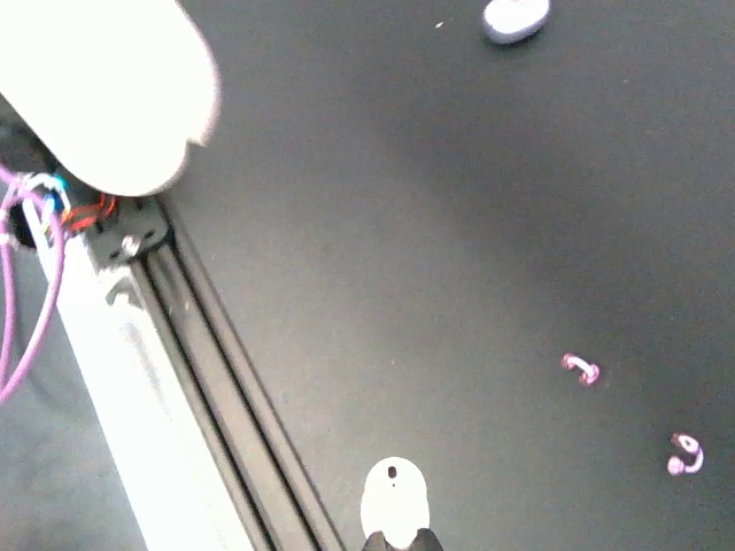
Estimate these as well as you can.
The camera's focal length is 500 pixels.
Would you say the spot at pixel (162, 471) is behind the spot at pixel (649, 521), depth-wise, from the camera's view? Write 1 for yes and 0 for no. 1
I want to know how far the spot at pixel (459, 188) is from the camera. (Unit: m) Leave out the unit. 0.427
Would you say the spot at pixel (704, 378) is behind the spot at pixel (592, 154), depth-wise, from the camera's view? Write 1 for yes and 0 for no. 0
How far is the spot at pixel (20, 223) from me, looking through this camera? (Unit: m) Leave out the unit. 0.488
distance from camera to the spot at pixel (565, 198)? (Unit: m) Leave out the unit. 0.410
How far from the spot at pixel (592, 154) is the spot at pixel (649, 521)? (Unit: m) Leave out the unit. 0.288
